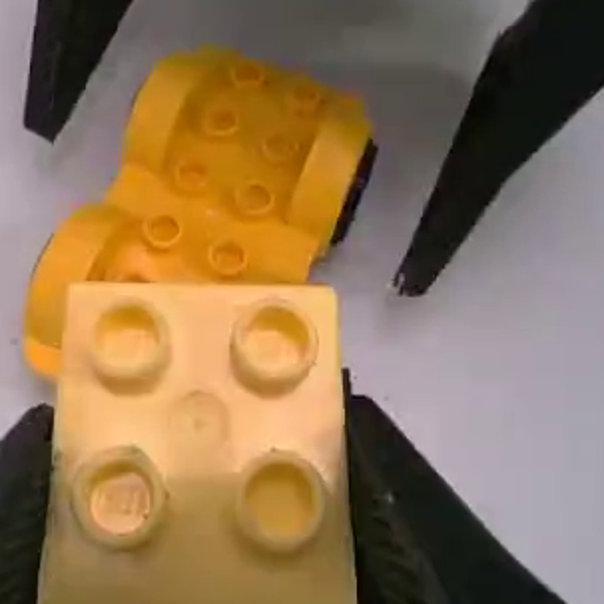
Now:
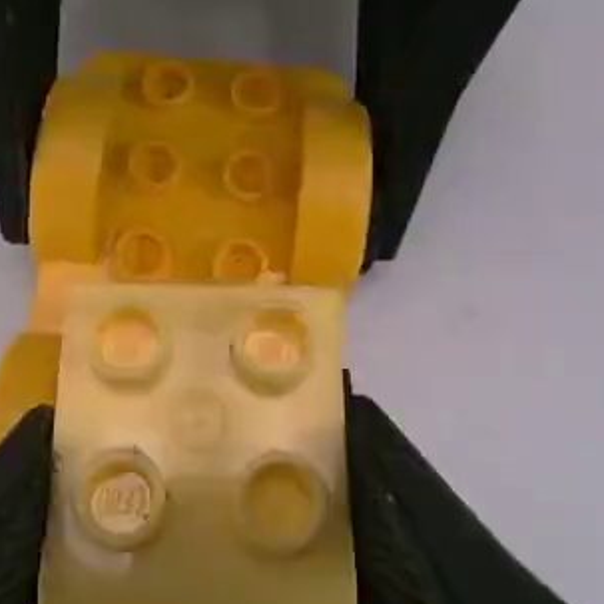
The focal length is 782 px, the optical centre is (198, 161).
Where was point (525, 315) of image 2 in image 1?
[523, 232]
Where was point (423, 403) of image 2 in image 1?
[450, 286]
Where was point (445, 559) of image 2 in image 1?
on the gripper
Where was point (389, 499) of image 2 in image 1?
on the gripper
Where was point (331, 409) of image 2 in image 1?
on the gripper
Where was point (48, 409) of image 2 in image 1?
on the gripper
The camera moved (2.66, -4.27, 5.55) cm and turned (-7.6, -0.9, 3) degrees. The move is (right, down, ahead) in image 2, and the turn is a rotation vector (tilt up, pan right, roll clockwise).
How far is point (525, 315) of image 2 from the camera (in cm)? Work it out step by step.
Same point in image 1: (523, 232)
Lens distortion: small
With the camera's turn undone = (523, 232) rotated by (7.6, 0.9, -3) degrees = (537, 111)
Disparity in y = 111 - 315 = -204 px
Pixels from centre = 111 - 161 = -50 px
Depth = (focal length × move down - pixels from centre × move ahead) / disparity = (782 × (-4.27) - (-50) × 5.55) / (-204) = (-3339.14 - (-277.5)) / (-204) = -3061.64 / (-204) = 15.0 cm
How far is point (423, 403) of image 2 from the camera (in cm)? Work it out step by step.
Same point in image 1: (450, 286)
Lens distortion: small
With the camera's turn undone = (450, 286) rotated by (7.6, 0.9, -3) degrees = (464, 168)
Disparity in y = 168 - 403 = -235 px
Pixels from centre = 168 - 161 = 7 px
Depth = (focal length × move down - pixels from centre × move ahead) / disparity = (782 × (-4.27) - 7 × 5.55) / (-235) = (-3339.14 - 38.85) / (-235) = -3377.99 / (-235) = 14.4 cm
